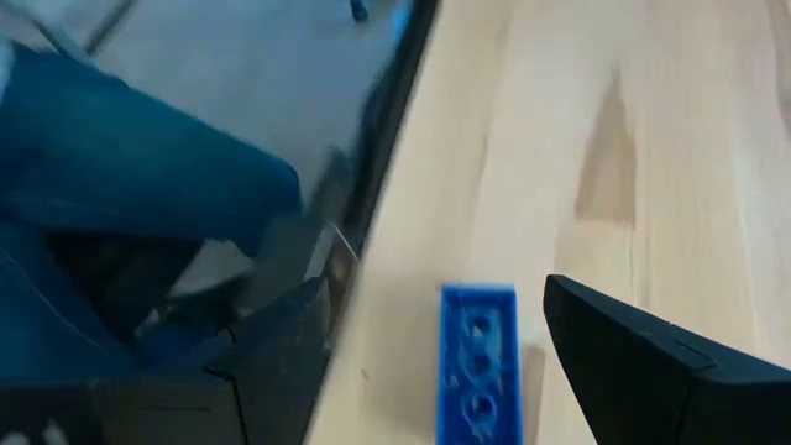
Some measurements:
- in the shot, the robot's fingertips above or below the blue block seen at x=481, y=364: above
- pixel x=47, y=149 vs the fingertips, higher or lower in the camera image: higher
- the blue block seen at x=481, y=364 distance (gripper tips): 65 millimeters
